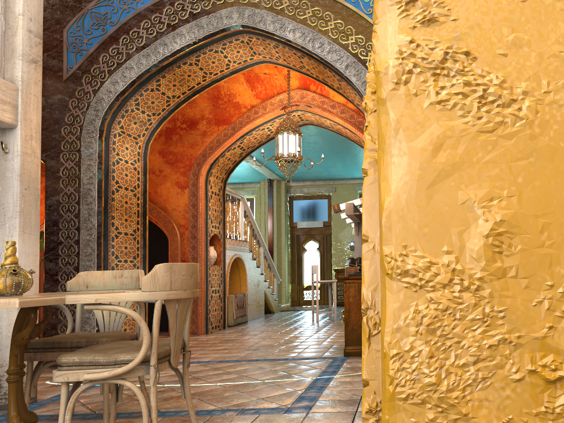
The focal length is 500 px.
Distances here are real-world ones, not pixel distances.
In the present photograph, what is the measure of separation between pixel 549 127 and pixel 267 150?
13392 mm

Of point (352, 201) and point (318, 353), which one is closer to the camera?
point (318, 353)

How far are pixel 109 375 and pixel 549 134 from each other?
9.48 feet

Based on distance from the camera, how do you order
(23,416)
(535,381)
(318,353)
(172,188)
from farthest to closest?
(172,188) → (318,353) → (23,416) → (535,381)

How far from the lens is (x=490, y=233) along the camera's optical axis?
1.81 ft

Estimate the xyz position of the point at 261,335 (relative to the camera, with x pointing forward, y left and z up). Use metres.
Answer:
(9.39, 0.34, -2.29)

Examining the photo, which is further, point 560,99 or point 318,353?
point 318,353

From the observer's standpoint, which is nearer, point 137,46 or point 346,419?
point 346,419

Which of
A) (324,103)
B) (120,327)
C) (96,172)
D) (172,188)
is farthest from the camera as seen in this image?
(172,188)

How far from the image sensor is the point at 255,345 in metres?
7.98

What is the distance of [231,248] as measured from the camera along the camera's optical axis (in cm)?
1170

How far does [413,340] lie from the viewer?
0.57 metres

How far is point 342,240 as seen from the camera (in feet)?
57.2

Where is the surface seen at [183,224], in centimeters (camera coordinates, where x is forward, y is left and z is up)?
(1048, 185, -27)

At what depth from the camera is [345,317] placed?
20.9 feet

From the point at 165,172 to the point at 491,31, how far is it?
34.2ft

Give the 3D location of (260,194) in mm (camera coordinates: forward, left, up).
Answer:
(18024, 696, 581)

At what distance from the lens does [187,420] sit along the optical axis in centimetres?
392

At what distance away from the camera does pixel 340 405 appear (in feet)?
12.9

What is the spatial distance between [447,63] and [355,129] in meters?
9.34

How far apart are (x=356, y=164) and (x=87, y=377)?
1290 cm

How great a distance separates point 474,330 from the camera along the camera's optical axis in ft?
1.80

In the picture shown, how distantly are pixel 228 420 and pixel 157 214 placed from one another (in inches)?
284
